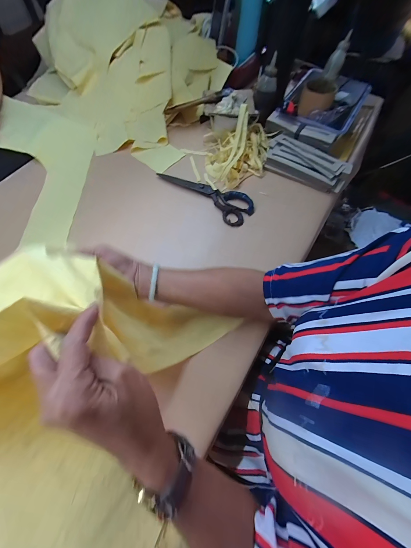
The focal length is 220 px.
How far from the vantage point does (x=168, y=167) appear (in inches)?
21.07

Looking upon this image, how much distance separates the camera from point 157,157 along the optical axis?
541mm

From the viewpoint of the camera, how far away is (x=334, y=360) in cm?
21.0

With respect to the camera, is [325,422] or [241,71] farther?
[241,71]

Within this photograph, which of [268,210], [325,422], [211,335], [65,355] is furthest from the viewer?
[268,210]

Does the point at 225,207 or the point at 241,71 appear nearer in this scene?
the point at 225,207

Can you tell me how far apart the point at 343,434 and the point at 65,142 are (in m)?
0.74

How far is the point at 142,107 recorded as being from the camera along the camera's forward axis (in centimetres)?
59.5

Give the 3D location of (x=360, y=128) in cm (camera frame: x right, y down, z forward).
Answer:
(41.4, -38.8, 59.8)

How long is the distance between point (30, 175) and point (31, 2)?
5.391 feet

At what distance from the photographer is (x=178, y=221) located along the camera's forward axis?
1.669ft

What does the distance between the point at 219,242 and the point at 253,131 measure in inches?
11.21

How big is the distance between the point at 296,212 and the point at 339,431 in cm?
40.2

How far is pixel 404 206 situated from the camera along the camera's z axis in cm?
76.5

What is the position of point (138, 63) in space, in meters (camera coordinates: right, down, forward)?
(-0.174, -0.546, 0.580)

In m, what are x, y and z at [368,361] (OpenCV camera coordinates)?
(0.132, 0.071, 0.181)

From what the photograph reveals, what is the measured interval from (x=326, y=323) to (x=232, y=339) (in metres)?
0.17

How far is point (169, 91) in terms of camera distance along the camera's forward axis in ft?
1.89

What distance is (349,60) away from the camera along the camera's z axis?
3.658 ft

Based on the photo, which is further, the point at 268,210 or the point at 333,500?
the point at 268,210

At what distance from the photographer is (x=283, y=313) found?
311 mm

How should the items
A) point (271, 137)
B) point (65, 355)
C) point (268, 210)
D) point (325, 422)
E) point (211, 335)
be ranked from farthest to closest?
1. point (271, 137)
2. point (268, 210)
3. point (211, 335)
4. point (325, 422)
5. point (65, 355)

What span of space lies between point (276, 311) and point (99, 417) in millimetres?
244
